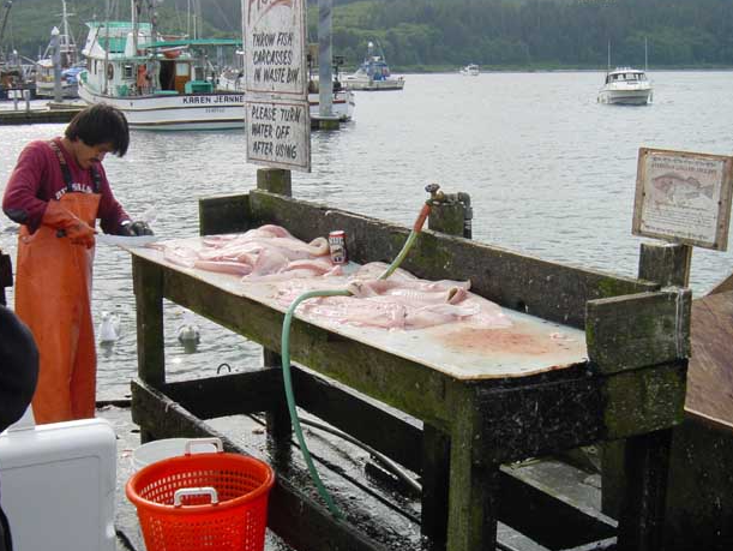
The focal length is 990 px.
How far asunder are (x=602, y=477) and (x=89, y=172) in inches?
125

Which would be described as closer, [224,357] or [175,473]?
[175,473]

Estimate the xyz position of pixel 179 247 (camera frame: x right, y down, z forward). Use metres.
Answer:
(-1.05, -0.15, 5.57)

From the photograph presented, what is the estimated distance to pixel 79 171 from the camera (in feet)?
17.9

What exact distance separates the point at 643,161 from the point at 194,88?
44.0m

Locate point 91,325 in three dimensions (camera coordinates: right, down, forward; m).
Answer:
(-1.56, 0.29, 5.62)

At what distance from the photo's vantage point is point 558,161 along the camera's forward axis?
3805 centimetres

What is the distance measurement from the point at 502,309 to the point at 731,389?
65.2 inches

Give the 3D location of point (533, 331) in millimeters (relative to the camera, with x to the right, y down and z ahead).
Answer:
(639, 216, 3803)

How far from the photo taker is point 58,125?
48691mm

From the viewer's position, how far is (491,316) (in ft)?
13.0

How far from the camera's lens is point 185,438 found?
4.73 meters

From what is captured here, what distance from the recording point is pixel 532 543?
496 centimetres

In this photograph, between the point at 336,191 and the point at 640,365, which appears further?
the point at 336,191

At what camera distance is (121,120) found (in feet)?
17.5

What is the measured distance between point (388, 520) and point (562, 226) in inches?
705

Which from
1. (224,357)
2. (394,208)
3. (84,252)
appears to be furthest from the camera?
(394,208)

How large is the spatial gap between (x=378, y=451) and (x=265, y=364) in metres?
1.09

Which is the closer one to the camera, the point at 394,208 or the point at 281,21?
the point at 281,21

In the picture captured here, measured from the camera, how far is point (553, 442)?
3.25 metres

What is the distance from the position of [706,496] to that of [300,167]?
297 cm

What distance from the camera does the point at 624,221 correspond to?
2277 centimetres

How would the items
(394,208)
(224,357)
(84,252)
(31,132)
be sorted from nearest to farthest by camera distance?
(84,252) < (224,357) < (394,208) < (31,132)
